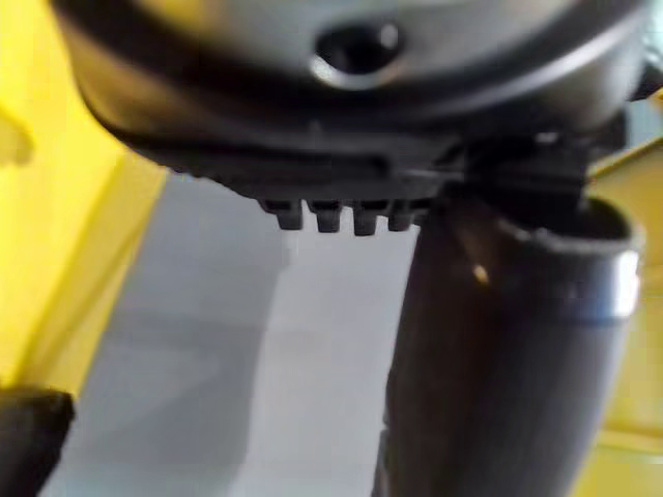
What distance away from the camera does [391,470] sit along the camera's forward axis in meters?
0.071

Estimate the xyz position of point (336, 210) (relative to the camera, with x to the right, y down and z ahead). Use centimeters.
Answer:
(-0.3, -2.0, 11.3)

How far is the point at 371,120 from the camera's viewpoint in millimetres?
46

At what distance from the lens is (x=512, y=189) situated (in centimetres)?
4.7

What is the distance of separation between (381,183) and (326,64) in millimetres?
24

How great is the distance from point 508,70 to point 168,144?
0.165 ft

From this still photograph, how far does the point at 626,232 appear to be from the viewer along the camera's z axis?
0.038m

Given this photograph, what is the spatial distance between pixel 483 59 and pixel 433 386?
0.051 metres

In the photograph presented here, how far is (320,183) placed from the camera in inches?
2.50

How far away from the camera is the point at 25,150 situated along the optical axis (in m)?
0.256

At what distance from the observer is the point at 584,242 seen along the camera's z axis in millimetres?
37

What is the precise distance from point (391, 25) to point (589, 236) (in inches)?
1.41

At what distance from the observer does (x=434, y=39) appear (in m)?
0.039

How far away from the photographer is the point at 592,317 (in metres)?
0.038

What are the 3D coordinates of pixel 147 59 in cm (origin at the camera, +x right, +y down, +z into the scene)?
(-2.6, -2.7, 4.0)

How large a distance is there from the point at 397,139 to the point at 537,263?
0.027m

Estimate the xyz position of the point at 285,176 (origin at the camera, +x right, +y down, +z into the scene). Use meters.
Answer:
(-0.012, -0.017, 0.060)
